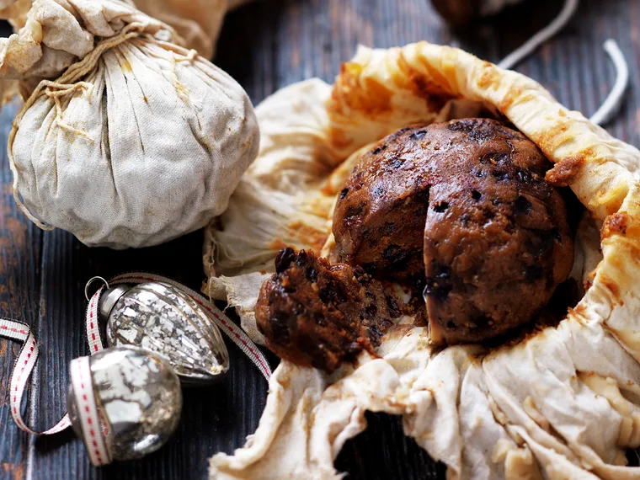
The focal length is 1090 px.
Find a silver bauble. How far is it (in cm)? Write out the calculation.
Position in the image: (167, 328)
Edge pixels: (106, 291), (227, 365)
Size in the image = √((227 - 106)² + (365 - 291)²) = 142 px
Physical size ≈ 6.8 cm
Distance = focal length · physical size / size in the image = 1090 · 6.8 / 142 = 52.2 cm
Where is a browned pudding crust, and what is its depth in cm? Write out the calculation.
Position in the image: (461, 221)
Edge pixels: (360, 162), (557, 284)
Size in the image = √((557 - 360)² + (284 - 162)²) = 232 px
Physical size ≈ 10.9 cm
Distance = focal length · physical size / size in the image = 1090 · 10.9 / 232 = 51.2 cm
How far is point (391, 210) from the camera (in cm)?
53.1
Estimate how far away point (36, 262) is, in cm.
60.5
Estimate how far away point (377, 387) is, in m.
0.50
